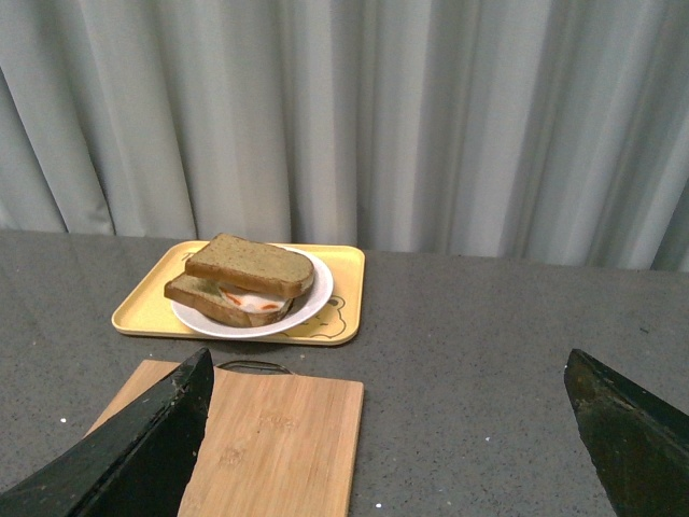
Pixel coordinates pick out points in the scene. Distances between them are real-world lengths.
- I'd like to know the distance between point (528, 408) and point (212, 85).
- 565 millimeters
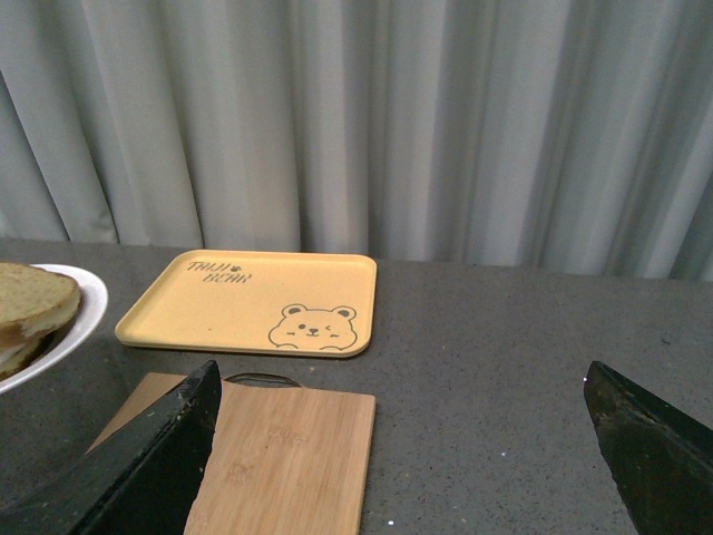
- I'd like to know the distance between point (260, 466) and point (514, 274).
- 476 millimeters
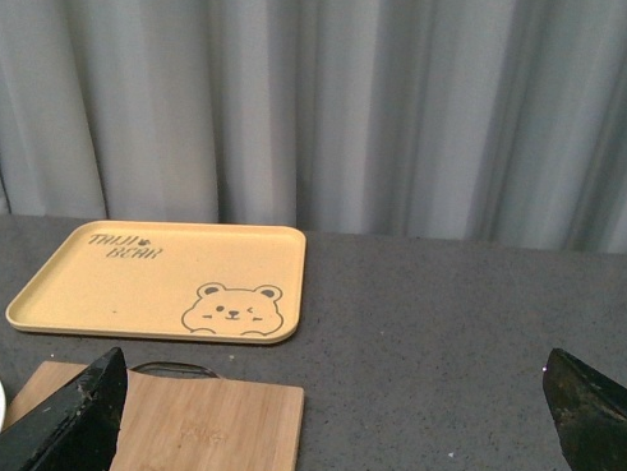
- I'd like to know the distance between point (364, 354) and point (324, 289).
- 116 millimeters
